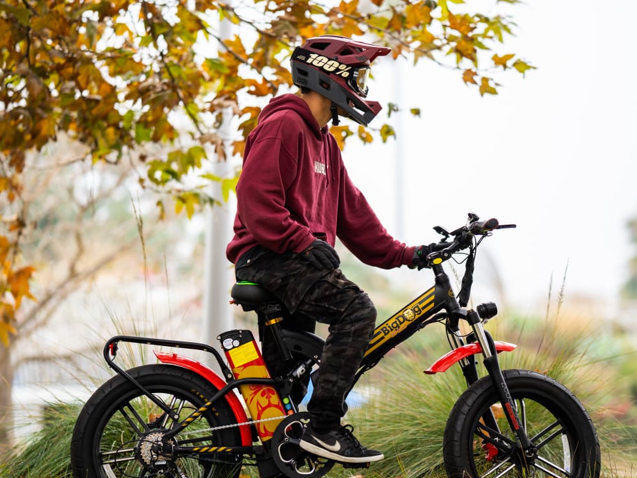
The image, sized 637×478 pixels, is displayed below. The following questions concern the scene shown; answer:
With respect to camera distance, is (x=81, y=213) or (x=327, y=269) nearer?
(x=327, y=269)

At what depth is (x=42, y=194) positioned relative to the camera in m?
13.4

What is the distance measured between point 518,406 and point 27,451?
8.80ft

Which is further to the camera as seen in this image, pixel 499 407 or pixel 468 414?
pixel 499 407

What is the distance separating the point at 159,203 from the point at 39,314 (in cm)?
911

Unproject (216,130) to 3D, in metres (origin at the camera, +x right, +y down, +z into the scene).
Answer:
(-0.69, -0.74, 5.90)

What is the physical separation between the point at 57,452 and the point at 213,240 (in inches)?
114

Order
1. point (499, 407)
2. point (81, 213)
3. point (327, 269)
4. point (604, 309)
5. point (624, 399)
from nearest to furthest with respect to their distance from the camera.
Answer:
point (327, 269) < point (499, 407) < point (624, 399) < point (81, 213) < point (604, 309)

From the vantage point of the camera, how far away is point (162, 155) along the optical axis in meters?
9.45

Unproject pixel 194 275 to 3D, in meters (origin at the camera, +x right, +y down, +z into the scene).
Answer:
(-2.58, 0.76, 18.14)

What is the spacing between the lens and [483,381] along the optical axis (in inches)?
143

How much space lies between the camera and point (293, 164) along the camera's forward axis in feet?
11.7

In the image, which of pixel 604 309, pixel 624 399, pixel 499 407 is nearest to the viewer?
pixel 499 407

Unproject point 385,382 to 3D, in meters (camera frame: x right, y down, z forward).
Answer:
(0.43, 0.93, 5.57)

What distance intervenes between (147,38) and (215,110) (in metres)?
0.59

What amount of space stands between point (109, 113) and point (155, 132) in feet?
1.08

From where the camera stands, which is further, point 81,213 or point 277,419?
point 81,213

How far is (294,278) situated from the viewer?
3.55 meters

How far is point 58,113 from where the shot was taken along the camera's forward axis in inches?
228

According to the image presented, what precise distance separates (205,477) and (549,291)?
2.23 metres

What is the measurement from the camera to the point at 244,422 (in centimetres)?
369

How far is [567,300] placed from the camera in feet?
44.0

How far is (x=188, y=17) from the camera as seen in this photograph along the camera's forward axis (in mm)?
5316
